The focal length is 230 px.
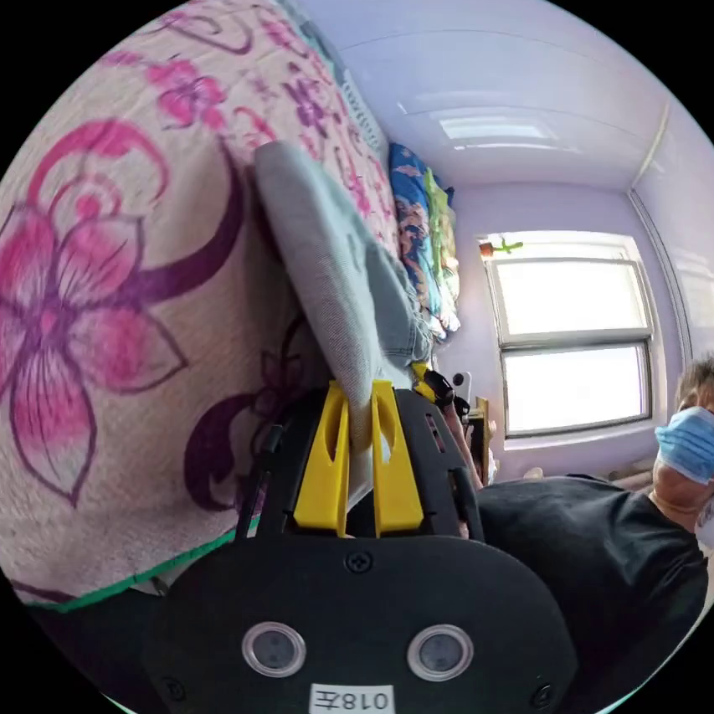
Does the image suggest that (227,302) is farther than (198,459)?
Yes

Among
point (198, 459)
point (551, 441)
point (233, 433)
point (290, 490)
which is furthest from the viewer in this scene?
point (551, 441)

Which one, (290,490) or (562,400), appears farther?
(562,400)

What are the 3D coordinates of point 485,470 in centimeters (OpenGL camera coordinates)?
(64.1, -55.3, -97.8)

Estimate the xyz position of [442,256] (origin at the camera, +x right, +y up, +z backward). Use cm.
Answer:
(41.5, 50.3, -106.6)

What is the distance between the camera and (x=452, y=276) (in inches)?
44.50

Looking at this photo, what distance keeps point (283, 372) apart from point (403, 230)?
0.984m

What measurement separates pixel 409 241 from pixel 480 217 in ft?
3.291

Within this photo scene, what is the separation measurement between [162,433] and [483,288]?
168.0 centimetres

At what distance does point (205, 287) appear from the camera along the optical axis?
4.75 inches

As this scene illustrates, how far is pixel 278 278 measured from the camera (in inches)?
7.25

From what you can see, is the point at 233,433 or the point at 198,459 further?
the point at 233,433

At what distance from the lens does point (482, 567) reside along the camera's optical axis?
0.120 ft

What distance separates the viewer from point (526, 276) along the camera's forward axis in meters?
1.349

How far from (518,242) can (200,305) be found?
6.472 ft

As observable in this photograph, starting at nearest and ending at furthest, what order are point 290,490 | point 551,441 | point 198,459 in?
point 290,490
point 198,459
point 551,441

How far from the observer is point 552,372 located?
4.285 ft

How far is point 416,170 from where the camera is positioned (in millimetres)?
1043

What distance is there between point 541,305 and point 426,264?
41.08 inches

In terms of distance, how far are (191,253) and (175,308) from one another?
0.036 meters

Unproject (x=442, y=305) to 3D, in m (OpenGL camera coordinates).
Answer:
(0.391, 0.240, -1.032)

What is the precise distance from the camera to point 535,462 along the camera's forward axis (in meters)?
1.145

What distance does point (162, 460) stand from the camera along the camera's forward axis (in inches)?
3.32
